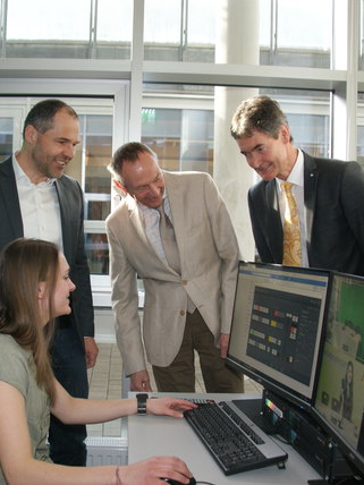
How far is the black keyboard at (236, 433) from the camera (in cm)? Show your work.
Edges: (199, 403), (264, 468)
Actual span ≈ 22.7 cm
Span in pixels = √((264 - 199)² + (468 - 403)²) = 92 px
Focal length ≈ 540 px
Depth = focal length × actual span / span in pixels = 540 × 22.7 / 92 = 133.2 cm
